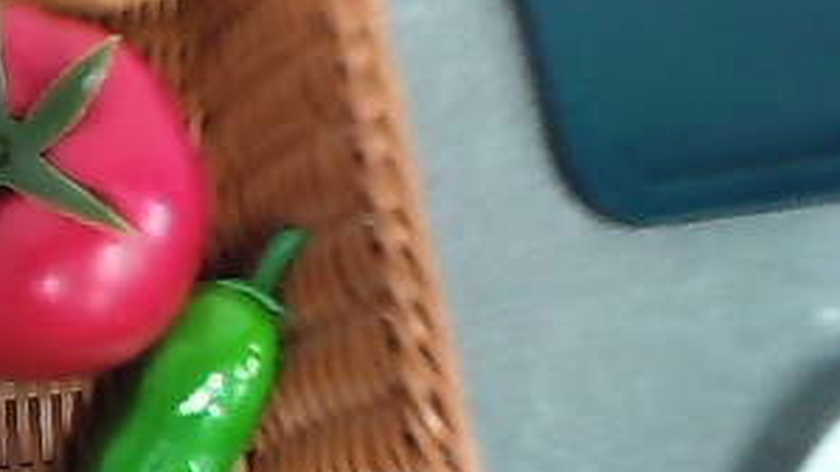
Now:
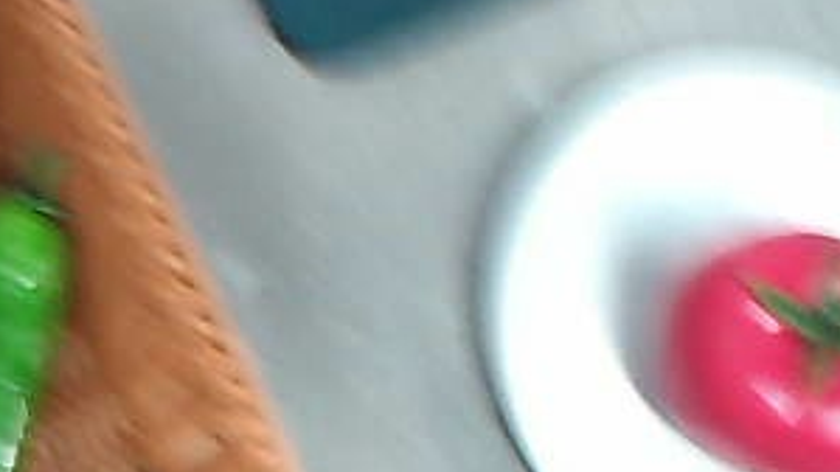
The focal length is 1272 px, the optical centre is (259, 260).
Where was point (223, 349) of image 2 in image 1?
out of view
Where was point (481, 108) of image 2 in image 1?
[767, 306]
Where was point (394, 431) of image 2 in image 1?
out of view
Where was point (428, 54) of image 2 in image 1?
[718, 223]
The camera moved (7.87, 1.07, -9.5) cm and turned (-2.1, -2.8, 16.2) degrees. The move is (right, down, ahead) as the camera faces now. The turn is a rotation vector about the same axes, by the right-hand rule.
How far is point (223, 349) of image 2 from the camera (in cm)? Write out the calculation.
Same point in image 1: out of view, so can't triangulate
Estimated depth ≈ 35.0 cm
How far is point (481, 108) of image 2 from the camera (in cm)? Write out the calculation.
Same point in image 1: (767, 306)
Lens distortion: small
With the camera's turn undone = (767, 306) rotated by (2.1, 2.8, -16.2) degrees = (826, 105)
Disparity in x = 826 - 481 = 345 px
Pixels from centre = 826 - 259 = 567 px
Depth = (focal length * move right - pixels from centre * move ahead) / disparity = (1272 * 7.87 - 567 * (-9.5)) / 345 = (10010.64 - (-5386.5)) / 345 = 15397.14 / 345 = 44.6 cm
